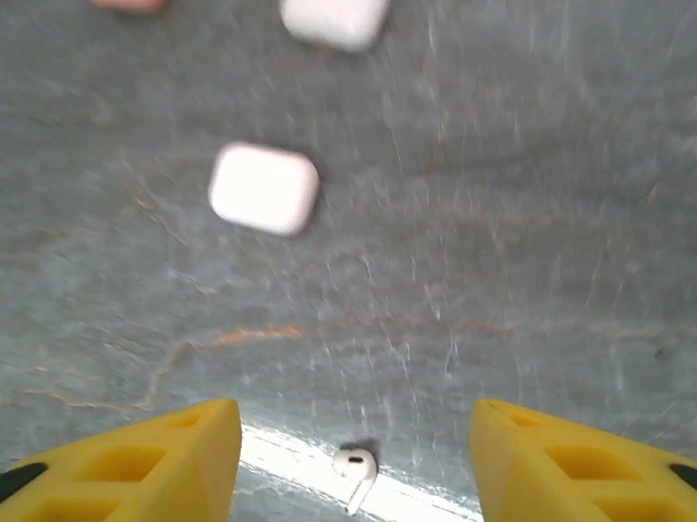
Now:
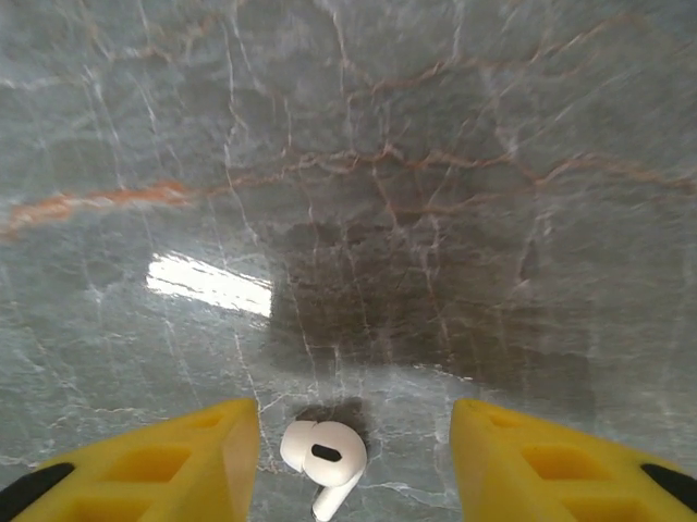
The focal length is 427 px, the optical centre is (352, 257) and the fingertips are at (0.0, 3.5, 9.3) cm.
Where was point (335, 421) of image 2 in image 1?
[361, 448]
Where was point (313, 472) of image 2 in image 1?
[348, 471]
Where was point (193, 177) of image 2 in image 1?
[303, 324]
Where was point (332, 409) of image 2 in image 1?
[359, 444]
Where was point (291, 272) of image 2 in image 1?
[343, 368]
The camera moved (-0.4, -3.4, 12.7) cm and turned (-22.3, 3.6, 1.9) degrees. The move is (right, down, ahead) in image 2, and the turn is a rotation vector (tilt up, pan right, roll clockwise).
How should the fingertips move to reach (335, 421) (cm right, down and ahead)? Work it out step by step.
In image 1: (361, 448)
Lens distortion: small
Corrected for the turn = (361, 448) rotated by (22.3, -3.6, -1.9) degrees = (337, 270)
Parallax in y = 270 - 421 = -151 px
Pixels from centre = 270 - 257 = 13 px
Depth = (focal length * move down - pixels from centre * move ahead) / parallax = (427 * (-3.4) - 13 * 12.7) / (-151) = (-1451.8 - 165.1) / (-151) = -1616.9 / (-151) = 10.7 cm
Right of the camera = (x - centre x) * depth / focal length = (335 - 352) * 10.7 / 427 = -0.4 cm
Down from the camera = (y - centre y) * depth / focal length = (421 - 257) * 10.7 / 427 = 4.1 cm
Offset = (right, down, depth) - fingertips = (-0.4, 4.1, 10.7) - (0.0, 3.5, 9.3) = (-0.4, 0.6, 1.4) cm
Is that point where the fingertips would close? maybe
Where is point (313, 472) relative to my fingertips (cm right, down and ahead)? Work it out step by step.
In image 1: (348, 471)
Lens distortion: small
Corrected for the turn = (348, 471) rotated by (22.3, -3.6, -1.9) degrees = (326, 290)
Parallax in y = 290 - 472 = -182 px
Pixels from centre = 290 - 257 = 33 px
Depth = (focal length * move down - pixels from centre * move ahead) / parallax = (427 * (-3.4) - 33 * 12.7) / (-182) = (-1451.8 - 419.1) / (-182) = -1870.9 / (-182) = 10.3 cm
Right of the camera = (x - centre x) * depth / focal length = (313 - 352) * 10.3 / 427 = -0.9 cm
Down from the camera = (y - centre y) * depth / focal length = (472 - 257) * 10.3 / 427 = 5.2 cm
Offset = (right, down, depth) - fingertips = (-0.9, 5.2, 10.3) - (0.0, 3.5, 9.3) = (-0.9, 1.7, 1.0) cm
Is that point where the fingertips would close? no
